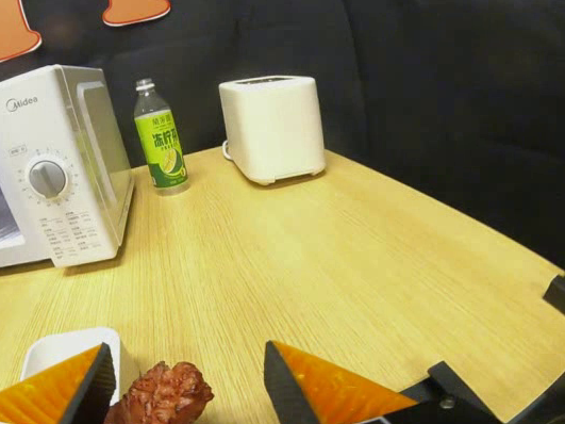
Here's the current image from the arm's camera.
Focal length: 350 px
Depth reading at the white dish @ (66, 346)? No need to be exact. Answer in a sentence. The estimated depth of the white dish @ (66, 346) from the camera is 17 cm.
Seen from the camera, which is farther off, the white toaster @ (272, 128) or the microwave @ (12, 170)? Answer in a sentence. Of the white toaster @ (272, 128) and the microwave @ (12, 170), the one with the larger depth is the white toaster.
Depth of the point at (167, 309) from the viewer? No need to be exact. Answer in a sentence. The camera sees the point at (167, 309) at a depth of 26 cm.
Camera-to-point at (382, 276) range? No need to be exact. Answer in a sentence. The distance between the lens and the point at (382, 276) is 28 cm.
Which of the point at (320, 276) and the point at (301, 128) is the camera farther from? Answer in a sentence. Of the pair the point at (320, 276) and the point at (301, 128), the one farther out is the point at (301, 128).
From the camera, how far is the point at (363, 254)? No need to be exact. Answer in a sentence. The camera sees the point at (363, 254) at a depth of 31 cm.
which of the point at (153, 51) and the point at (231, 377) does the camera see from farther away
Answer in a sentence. Of the point at (153, 51) and the point at (231, 377), the one sitting further away is the point at (153, 51).
